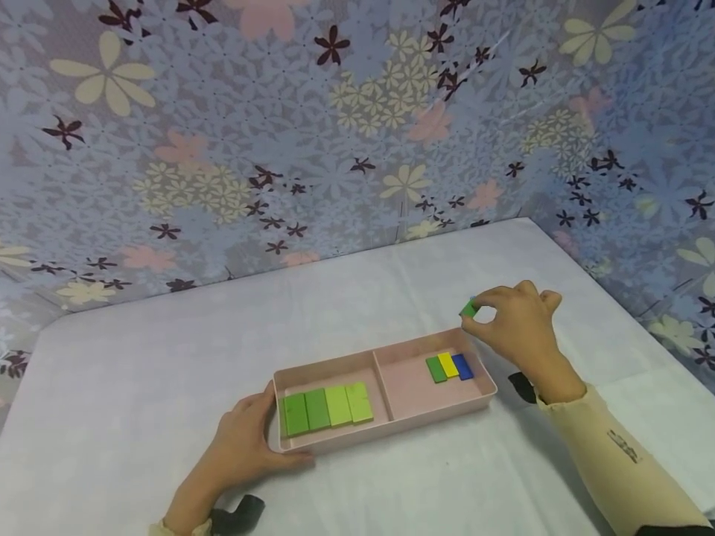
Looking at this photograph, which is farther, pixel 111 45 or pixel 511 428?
pixel 511 428

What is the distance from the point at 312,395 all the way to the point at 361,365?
8.4cm

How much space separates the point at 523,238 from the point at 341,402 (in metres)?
0.538

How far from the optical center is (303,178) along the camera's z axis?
0.571m

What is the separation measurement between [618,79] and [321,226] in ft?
1.742

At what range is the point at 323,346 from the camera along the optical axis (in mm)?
609

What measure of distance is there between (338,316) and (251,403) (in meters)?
0.212

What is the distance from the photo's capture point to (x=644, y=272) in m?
0.577

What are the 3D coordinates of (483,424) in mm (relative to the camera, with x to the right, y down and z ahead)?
(178, 246, 499)

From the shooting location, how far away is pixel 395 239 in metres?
0.768

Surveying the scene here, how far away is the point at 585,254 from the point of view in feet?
2.267

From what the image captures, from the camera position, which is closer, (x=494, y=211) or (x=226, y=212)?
(x=226, y=212)

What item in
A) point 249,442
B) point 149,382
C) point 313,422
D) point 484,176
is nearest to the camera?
point 249,442

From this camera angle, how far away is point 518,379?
467 mm

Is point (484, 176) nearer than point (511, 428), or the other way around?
point (511, 428)

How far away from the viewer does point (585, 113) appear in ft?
1.852

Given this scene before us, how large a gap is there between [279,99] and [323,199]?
0.207m

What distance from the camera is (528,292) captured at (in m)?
0.462

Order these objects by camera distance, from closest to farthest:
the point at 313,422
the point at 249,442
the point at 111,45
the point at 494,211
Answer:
the point at 111,45 < the point at 249,442 < the point at 313,422 < the point at 494,211

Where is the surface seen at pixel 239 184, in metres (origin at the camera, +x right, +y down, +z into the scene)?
(-0.177, -0.139, 0.556)

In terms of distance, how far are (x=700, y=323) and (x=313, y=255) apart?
26.19 inches

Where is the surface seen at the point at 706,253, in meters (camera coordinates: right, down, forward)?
(0.491, -0.023, 0.475)

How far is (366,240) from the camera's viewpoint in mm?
748
